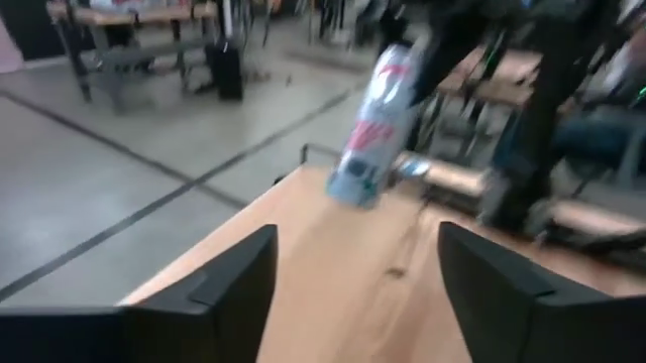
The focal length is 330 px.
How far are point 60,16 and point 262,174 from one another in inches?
92.19

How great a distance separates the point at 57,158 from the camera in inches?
91.21

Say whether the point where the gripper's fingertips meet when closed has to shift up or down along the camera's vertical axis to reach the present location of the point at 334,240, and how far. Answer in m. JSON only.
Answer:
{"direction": "down", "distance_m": 0.048}

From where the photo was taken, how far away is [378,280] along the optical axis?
34.2 centimetres

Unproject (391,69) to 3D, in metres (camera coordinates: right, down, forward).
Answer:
(0.061, -0.107, 0.303)

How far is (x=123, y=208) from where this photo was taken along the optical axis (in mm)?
1930

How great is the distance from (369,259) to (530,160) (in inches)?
14.88

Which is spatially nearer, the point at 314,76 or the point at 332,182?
the point at 332,182

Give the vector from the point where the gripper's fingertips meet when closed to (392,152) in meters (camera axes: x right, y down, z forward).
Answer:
(0.054, -0.049, 0.202)

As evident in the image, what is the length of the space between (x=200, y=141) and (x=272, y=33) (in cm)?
387.9

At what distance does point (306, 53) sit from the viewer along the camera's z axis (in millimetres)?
5230

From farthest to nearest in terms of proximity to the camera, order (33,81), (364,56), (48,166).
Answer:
(364,56)
(33,81)
(48,166)

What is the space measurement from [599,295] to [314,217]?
36.5cm

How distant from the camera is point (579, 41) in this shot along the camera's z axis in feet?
1.355

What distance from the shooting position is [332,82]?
4.181 m

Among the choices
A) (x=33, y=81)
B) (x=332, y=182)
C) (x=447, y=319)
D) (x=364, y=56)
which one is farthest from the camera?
(x=364, y=56)

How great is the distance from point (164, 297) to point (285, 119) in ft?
10.542

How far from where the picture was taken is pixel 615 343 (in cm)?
4.8

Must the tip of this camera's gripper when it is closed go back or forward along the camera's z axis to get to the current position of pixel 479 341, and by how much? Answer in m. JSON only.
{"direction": "back", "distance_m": 0.028}

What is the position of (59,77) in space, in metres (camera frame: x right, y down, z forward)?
(-3.038, -1.224, 3.697)

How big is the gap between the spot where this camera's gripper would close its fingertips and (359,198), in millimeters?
208

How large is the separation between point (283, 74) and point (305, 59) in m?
0.884

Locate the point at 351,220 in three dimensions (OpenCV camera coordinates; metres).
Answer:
(0.034, 0.046, 0.421)

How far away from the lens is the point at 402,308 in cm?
49.1

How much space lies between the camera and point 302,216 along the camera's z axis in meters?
0.420

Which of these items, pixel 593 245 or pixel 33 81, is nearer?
pixel 593 245

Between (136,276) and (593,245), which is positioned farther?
(136,276)
